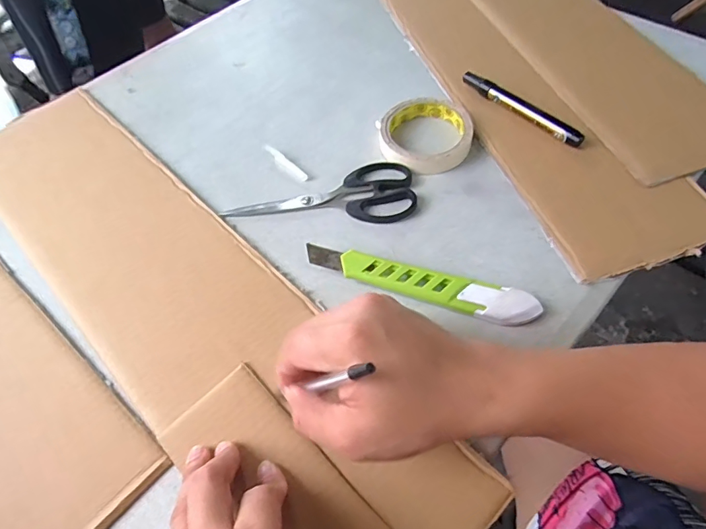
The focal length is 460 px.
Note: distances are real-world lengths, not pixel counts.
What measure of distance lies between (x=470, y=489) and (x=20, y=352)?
34.9cm

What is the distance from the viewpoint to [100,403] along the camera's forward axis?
337mm

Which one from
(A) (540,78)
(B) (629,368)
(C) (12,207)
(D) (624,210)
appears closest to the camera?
(B) (629,368)

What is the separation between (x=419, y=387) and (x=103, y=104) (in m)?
0.507

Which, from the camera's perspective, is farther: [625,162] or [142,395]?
[625,162]

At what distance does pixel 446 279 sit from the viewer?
1.175ft

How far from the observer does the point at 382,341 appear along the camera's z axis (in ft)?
0.762

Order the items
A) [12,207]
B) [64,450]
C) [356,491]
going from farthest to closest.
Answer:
[12,207] > [64,450] > [356,491]

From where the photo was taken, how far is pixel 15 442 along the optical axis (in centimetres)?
32.6

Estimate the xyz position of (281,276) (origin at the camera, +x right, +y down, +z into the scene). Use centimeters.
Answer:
(-6.0, 1.0, 38.6)

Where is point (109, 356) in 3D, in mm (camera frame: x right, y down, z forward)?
(-189, 71, 361)

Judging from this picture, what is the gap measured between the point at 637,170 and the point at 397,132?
23.2cm

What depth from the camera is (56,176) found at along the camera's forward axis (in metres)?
0.477

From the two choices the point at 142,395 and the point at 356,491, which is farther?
the point at 142,395

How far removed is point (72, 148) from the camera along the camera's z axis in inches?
19.72

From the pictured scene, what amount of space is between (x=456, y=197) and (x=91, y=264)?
330 mm

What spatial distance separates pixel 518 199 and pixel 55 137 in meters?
0.493

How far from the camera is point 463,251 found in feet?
1.285

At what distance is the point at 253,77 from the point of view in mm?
548

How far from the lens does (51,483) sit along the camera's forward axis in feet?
1.012

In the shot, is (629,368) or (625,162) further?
(625,162)

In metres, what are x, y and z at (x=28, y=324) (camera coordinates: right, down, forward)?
(-0.262, 0.049, 0.378)

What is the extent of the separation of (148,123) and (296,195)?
207 millimetres
